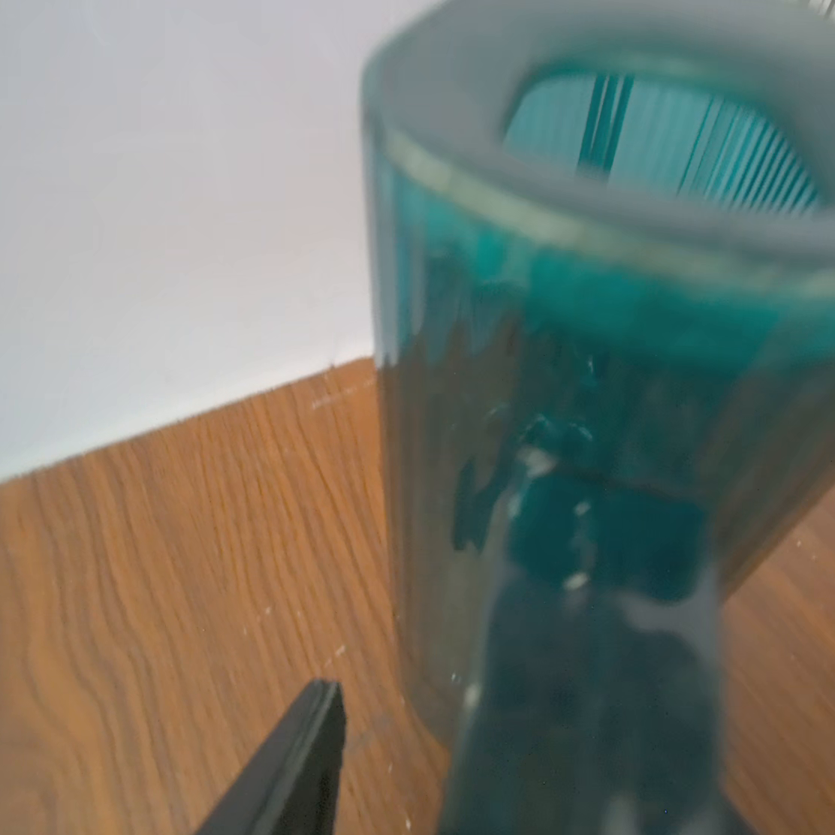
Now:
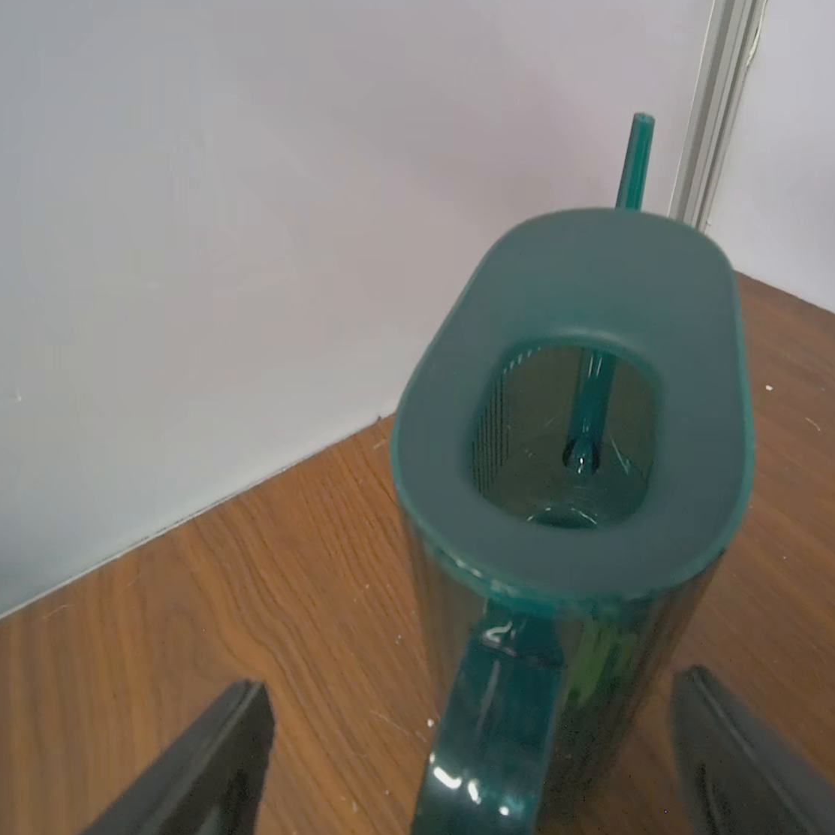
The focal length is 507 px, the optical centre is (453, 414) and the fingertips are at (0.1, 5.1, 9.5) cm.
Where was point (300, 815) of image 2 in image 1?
out of view
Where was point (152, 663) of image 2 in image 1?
out of view
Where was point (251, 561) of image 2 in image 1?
[103, 549]
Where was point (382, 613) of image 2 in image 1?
[283, 658]
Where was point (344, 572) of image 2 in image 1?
[237, 584]
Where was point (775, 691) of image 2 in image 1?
out of view
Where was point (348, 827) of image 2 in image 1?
out of view
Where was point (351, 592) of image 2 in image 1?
[242, 618]
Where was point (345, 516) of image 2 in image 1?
[255, 498]
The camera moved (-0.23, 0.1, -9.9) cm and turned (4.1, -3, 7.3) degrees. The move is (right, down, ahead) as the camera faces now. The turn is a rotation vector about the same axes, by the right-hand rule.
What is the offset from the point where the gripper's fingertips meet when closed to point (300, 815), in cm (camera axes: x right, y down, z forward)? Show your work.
Same point in image 1: out of view, so can't triangulate
Estimated depth ≈ 21.8 cm
Right of the camera ≈ -6.7 cm
Down from the camera ≈ 16.1 cm
Offset = (right, down, depth) − fingertips = (-6.7, 16.1, 21.8) − (0.1, 5.1, 9.5) = (-6.8, 11.0, 12.3) cm
Between the fingers? no
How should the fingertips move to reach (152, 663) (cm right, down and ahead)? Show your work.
Same point in image 1: out of view, so can't triangulate
Estimated depth ≈ 27.3 cm
Right of the camera ≈ -16.3 cm
Down from the camera ≈ 12.6 cm
Offset = (right, down, depth) − fingertips = (-16.3, 12.6, 27.3) − (0.1, 5.1, 9.5) = (-16.4, 7.5, 17.8) cm
Between the fingers? no
